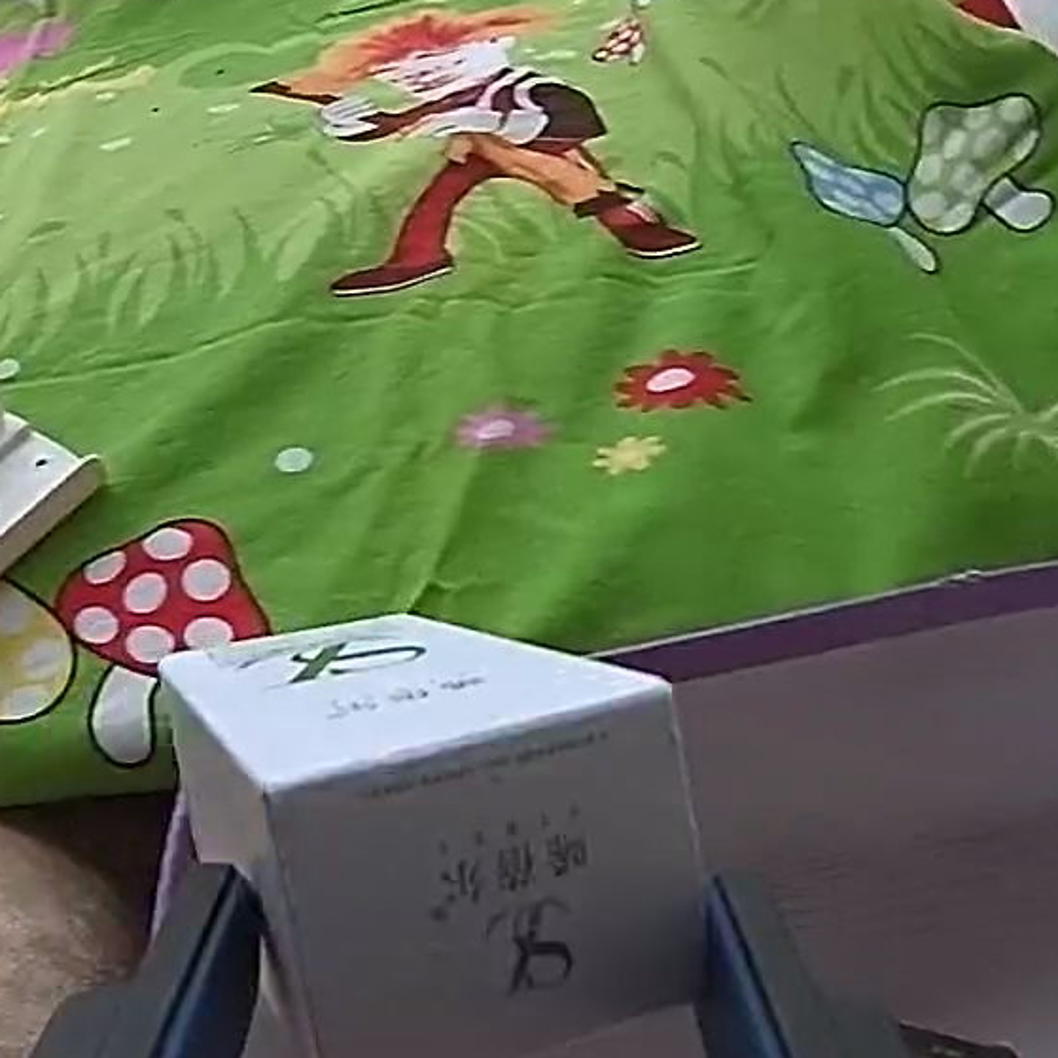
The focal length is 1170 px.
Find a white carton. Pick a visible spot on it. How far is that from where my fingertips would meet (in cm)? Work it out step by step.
Where the fingertips would meet: at (488, 909), depth ≈ 12.9 cm
White carton: at (455, 816), depth ≈ 10.2 cm
Ahead = object depth − fingertip depth = 10.2 − 12.9 = -2.7 cm
Right of the fingertips ≈ -0.3 cm
Down from the fingertips ≈ -1.6 cm
Straight-line distance = √(ahead² + right² + down²) = √((-2.7)² + (-0.3)² + (-1.6)²) = 3.2 cm
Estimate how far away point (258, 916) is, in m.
0.111
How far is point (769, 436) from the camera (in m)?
0.297
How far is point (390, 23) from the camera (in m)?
0.534
